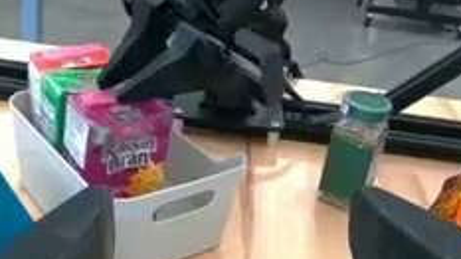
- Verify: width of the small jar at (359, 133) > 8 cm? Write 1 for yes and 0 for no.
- 0
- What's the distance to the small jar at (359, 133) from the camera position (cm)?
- 57.5 cm
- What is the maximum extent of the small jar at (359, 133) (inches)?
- 4.4 in
